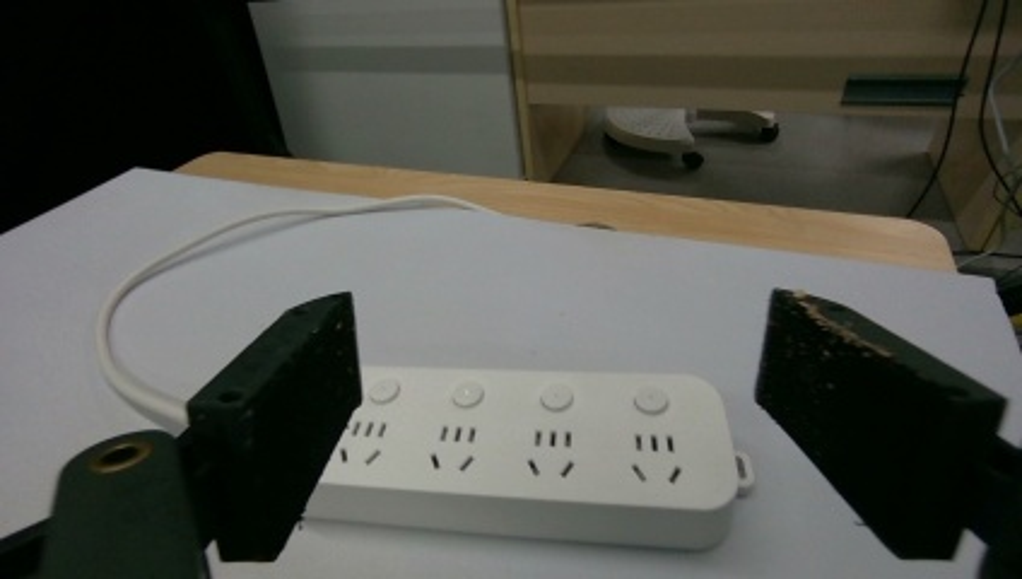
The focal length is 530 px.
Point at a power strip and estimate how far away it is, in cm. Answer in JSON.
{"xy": [541, 454], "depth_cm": 22.0}
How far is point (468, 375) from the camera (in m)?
0.264
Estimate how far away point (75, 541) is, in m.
0.047
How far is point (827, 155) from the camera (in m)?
1.640
